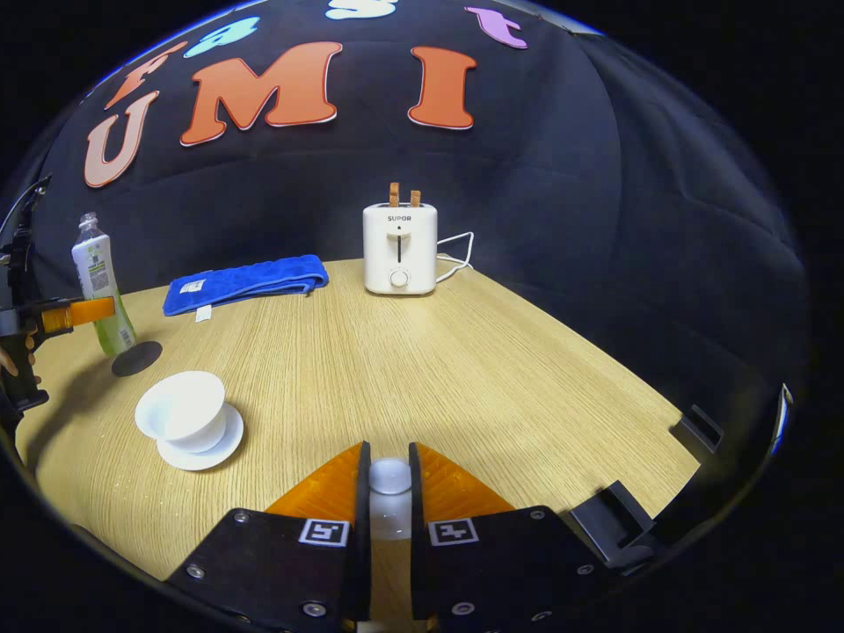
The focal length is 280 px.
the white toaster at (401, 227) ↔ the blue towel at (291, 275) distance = 24.2cm
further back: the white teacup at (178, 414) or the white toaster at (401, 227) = The white toaster
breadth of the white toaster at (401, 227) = 12.5cm
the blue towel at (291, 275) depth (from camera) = 52.5cm
